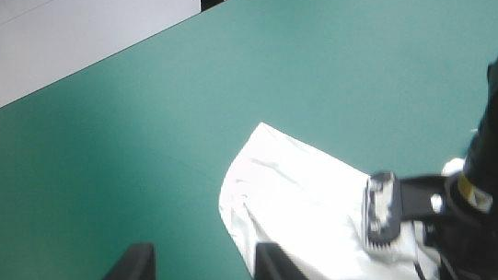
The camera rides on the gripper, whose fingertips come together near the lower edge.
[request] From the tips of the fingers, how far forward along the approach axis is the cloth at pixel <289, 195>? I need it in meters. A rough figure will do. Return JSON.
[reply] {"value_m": 0.38}
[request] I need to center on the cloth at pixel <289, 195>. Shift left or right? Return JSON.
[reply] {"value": "right"}
